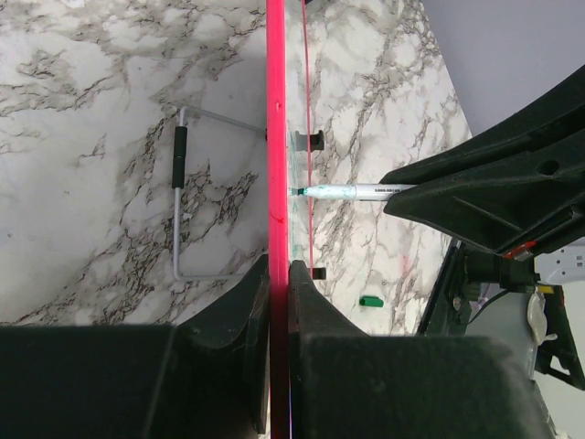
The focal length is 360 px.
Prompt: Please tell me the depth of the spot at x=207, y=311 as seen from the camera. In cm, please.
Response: 9.0 cm

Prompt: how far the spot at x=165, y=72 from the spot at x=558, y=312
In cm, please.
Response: 128.2 cm

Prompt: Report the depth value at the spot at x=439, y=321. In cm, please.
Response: 62.5 cm

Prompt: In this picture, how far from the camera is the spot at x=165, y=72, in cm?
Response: 31.0 cm

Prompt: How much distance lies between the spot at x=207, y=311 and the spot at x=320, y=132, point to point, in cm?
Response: 35.4 cm

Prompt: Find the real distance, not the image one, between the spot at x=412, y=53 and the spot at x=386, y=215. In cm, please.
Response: 31.5 cm

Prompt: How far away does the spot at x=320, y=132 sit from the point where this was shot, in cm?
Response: 41.5 cm

